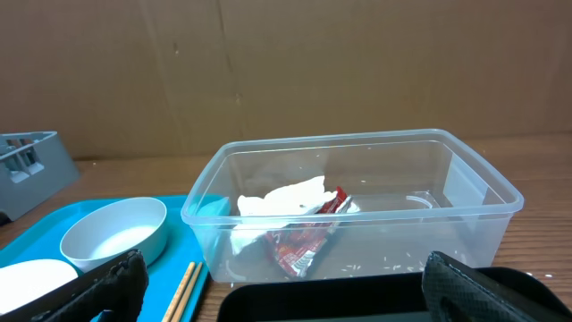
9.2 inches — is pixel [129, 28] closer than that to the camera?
No.
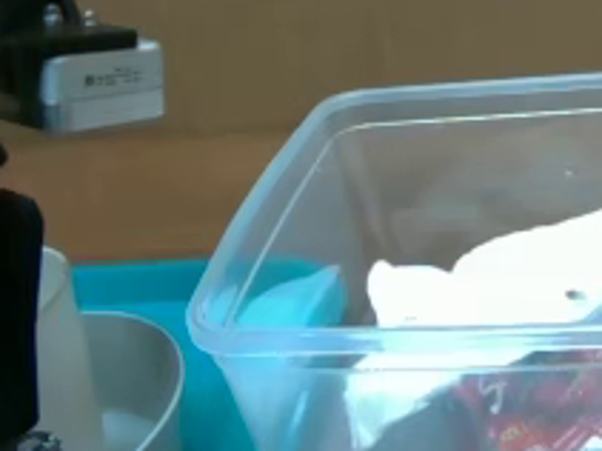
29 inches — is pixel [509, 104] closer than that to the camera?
Yes.
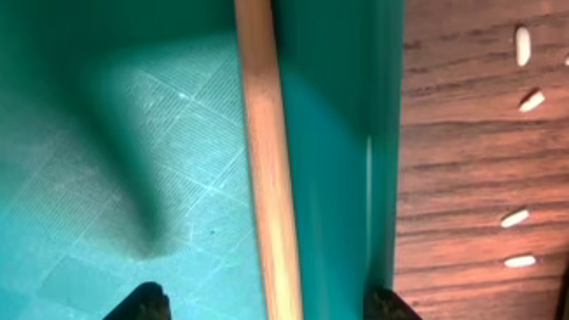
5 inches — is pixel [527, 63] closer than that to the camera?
Yes.
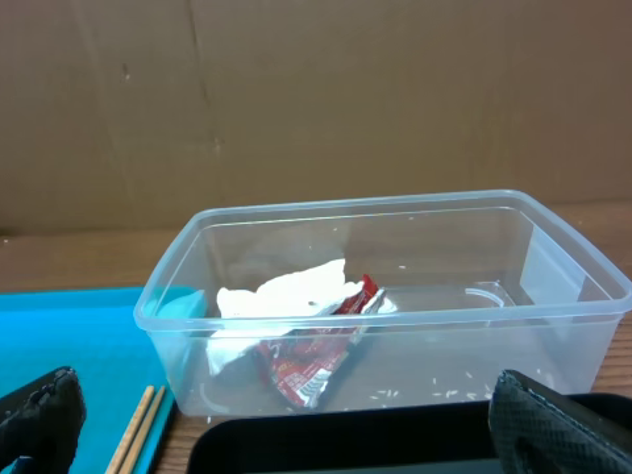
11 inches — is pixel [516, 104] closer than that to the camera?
No.
